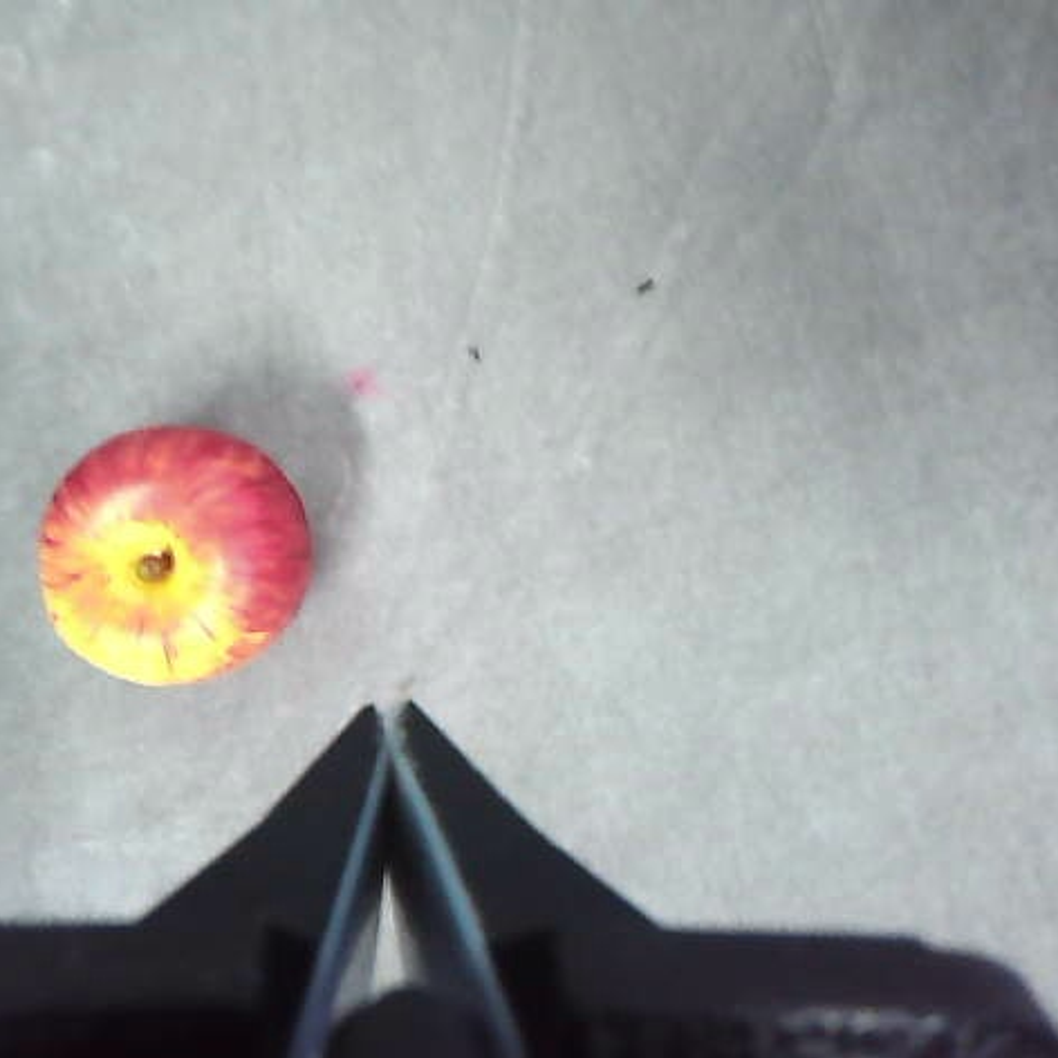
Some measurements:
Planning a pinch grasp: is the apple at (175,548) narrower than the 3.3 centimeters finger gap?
No.
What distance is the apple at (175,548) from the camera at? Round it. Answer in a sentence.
In camera coordinates, the apple at (175,548) has a depth of 27 centimeters.
